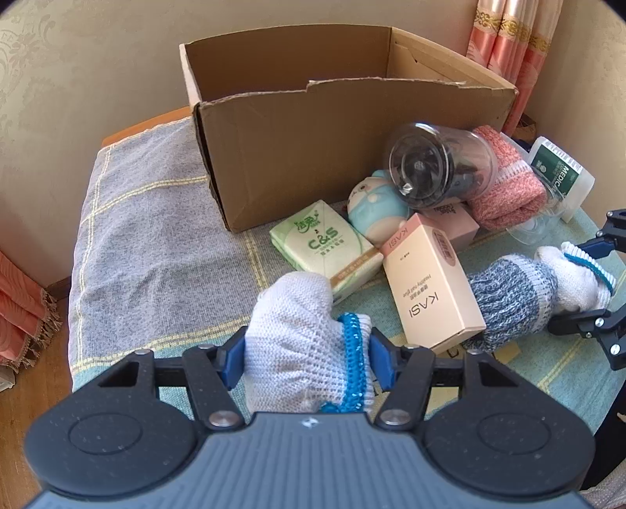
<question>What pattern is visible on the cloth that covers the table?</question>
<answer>The cloth has pale yellow stripes that cross one another.</answer>
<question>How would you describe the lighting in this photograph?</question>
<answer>The scene is brightly and fairly evenly lit, with soft shadows.</answer>
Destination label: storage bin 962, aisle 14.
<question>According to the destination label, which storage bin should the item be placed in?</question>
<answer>Storage bin 962</answer>
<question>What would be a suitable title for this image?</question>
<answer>Robot gripper sorting household items</answer>
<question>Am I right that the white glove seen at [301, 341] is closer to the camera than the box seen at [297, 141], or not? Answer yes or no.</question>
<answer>Yes.</answer>
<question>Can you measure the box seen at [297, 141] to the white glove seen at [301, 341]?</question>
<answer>116 mm.</answer>
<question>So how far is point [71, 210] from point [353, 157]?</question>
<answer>758 mm.</answer>
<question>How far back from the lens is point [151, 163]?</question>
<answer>260 mm.</answer>
